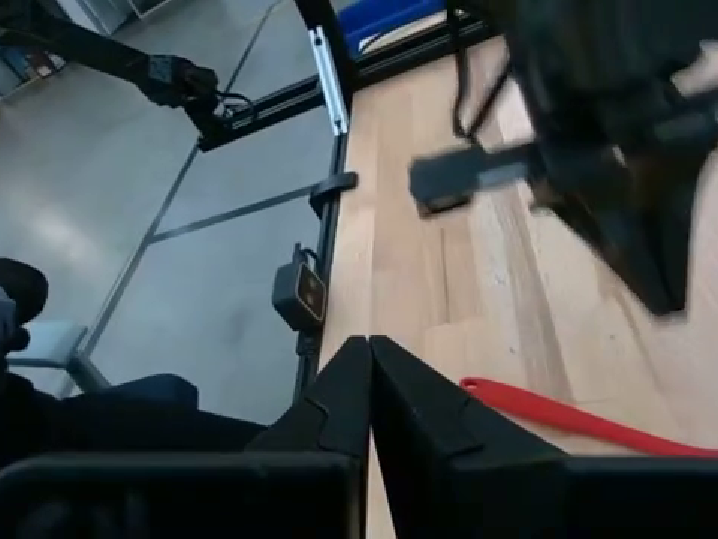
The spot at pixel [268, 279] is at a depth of 1.88 m.
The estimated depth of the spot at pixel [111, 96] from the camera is 4.75 m.
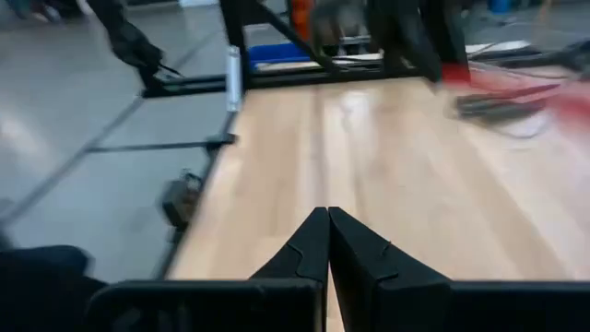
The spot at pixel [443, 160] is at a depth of 0.45 m.
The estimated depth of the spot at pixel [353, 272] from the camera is 0.07 m.
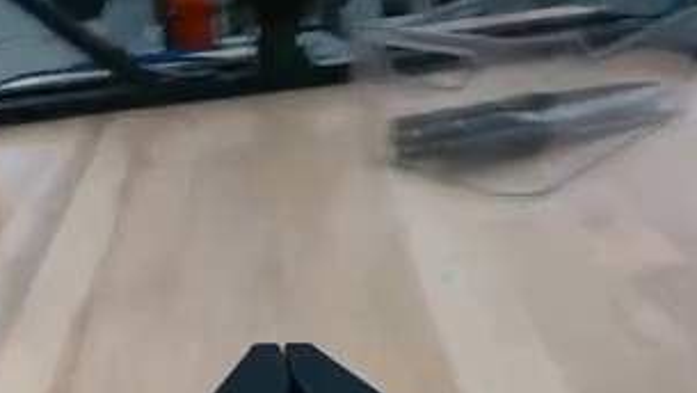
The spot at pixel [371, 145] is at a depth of 0.52 m.
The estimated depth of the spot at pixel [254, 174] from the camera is 0.49 m.
